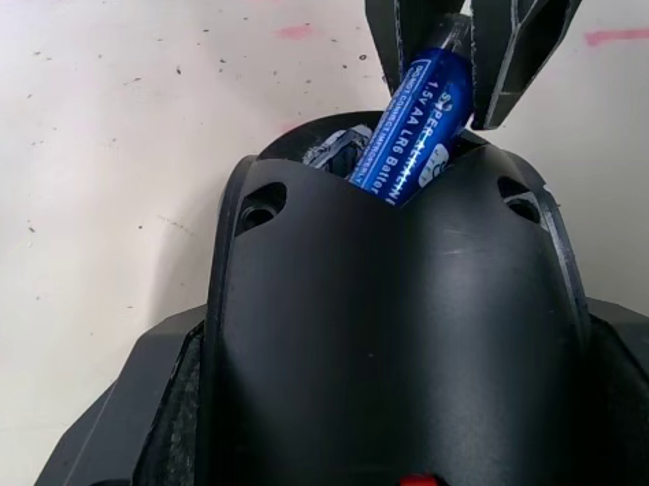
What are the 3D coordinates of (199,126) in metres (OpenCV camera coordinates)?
(-0.034, -0.032, 0.148)

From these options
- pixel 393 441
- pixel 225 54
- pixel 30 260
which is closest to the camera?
pixel 393 441

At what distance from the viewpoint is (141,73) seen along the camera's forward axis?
0.527 feet

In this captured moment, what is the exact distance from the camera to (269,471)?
0.070m

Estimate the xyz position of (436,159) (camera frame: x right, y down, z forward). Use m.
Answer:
(0.019, -0.014, 0.093)

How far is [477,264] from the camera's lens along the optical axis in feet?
0.276

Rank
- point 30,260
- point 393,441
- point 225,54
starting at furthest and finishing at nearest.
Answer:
1. point 225,54
2. point 30,260
3. point 393,441

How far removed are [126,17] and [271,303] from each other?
138 mm

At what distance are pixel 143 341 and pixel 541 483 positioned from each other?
6.0 cm

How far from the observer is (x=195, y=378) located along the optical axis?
0.250 ft

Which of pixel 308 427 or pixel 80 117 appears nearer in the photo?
pixel 308 427

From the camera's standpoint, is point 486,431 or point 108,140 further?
point 108,140

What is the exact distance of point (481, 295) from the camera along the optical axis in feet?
0.269

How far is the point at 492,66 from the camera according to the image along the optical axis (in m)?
0.086

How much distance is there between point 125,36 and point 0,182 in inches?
2.43

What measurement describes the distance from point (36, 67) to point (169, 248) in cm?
8.3

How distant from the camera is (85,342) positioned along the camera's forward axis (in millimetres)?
114

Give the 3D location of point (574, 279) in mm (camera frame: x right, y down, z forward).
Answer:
(43, 6, 91)

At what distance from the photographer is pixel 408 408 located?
0.074 m

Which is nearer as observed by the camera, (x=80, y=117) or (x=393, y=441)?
(x=393, y=441)

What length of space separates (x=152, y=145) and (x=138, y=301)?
4.7 centimetres

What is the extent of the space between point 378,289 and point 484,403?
0.072 ft

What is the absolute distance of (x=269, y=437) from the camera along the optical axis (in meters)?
0.071
